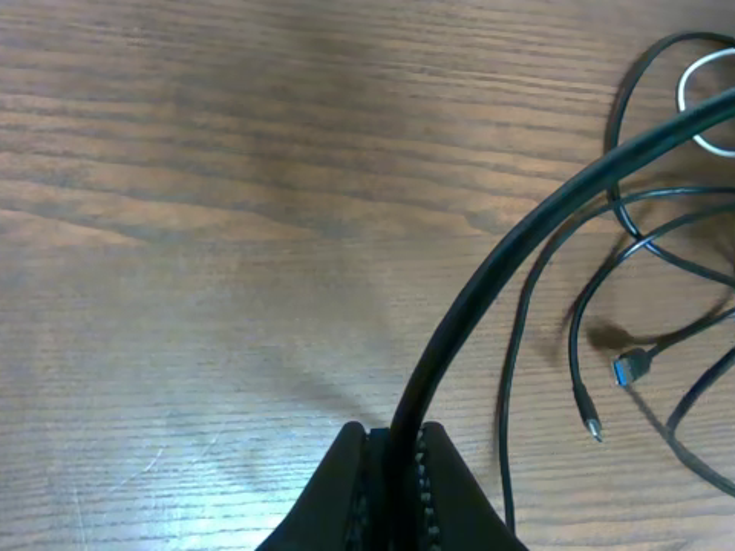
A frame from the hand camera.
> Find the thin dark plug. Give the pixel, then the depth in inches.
<590, 429>, 10.6 in
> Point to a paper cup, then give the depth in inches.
This image doesn't seem to have a paper cup in it.
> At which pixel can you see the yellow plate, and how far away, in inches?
I can't see the yellow plate here.
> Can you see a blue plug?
Yes
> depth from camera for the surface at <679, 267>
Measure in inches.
Approx. 11.4 in
